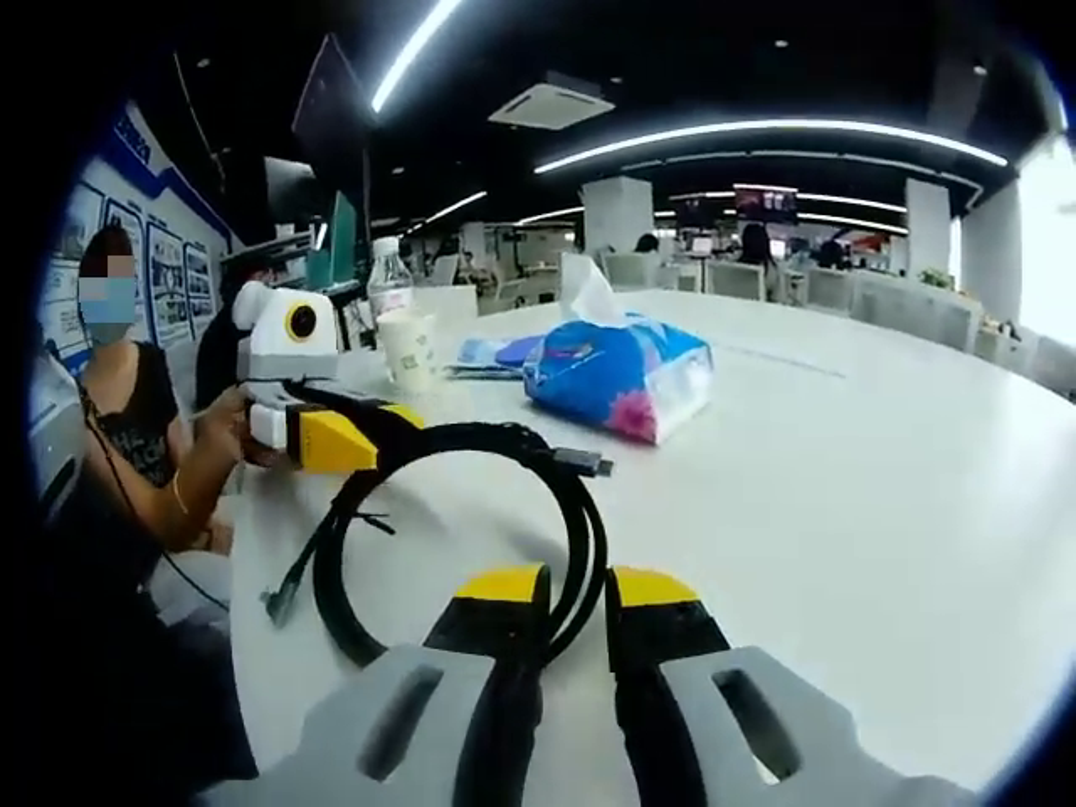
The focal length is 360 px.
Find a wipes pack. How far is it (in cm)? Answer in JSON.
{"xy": [629, 374], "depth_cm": 24.7}
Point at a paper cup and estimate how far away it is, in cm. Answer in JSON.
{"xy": [406, 328], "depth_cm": 33.0}
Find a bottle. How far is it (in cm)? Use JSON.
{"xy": [390, 290], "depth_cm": 35.2}
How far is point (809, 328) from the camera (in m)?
0.591
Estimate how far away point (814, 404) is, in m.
0.282
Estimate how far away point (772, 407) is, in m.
0.284
